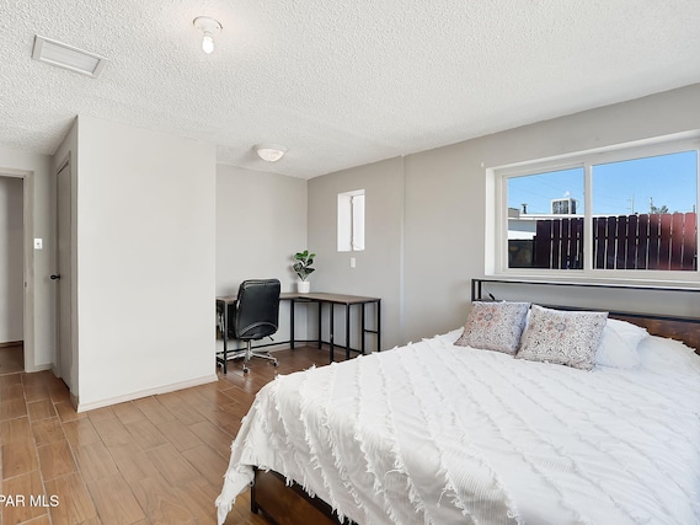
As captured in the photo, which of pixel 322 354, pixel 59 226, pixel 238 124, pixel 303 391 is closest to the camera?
pixel 303 391

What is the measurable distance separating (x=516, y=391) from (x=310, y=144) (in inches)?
115

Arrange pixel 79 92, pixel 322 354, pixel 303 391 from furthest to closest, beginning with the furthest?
1. pixel 322 354
2. pixel 79 92
3. pixel 303 391

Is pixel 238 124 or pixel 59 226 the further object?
pixel 59 226

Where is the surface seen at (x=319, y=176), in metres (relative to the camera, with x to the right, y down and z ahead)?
(-0.41, -1.18, 5.18)

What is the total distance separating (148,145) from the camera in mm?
3374

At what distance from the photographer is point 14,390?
141 inches

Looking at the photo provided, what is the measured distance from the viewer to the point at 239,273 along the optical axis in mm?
4790

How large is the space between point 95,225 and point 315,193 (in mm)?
2743

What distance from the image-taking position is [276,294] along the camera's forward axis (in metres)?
4.23

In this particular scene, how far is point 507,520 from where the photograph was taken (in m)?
0.96

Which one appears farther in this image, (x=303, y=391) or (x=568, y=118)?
(x=568, y=118)

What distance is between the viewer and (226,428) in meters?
2.76

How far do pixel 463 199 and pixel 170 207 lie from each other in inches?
107

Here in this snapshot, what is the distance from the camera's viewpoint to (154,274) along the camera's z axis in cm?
343

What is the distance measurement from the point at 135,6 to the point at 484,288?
3.06 meters

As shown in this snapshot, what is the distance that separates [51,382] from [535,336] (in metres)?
4.39

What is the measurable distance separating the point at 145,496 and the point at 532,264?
125 inches

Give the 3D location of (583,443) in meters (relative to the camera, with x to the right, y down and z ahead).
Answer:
(0.78, 0.61, 1.23)

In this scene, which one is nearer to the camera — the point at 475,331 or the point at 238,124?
the point at 475,331

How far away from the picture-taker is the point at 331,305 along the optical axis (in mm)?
4757

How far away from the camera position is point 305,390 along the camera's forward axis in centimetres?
172

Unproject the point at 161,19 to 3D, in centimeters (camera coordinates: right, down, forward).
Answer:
(-86, -112, 178)
